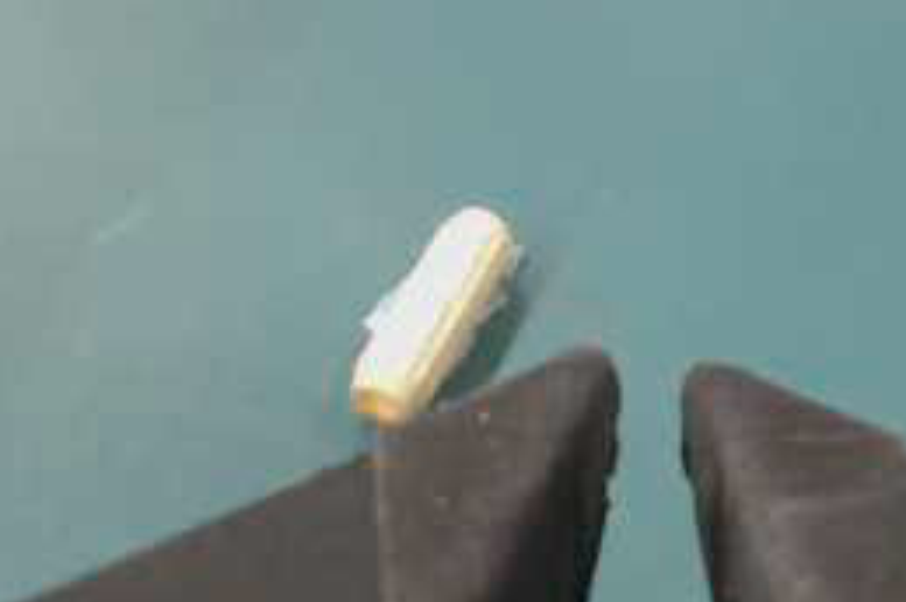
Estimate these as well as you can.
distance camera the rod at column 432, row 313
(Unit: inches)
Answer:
Around 9.2 inches.
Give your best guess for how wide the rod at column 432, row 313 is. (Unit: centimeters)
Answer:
Around 1.3 centimeters.
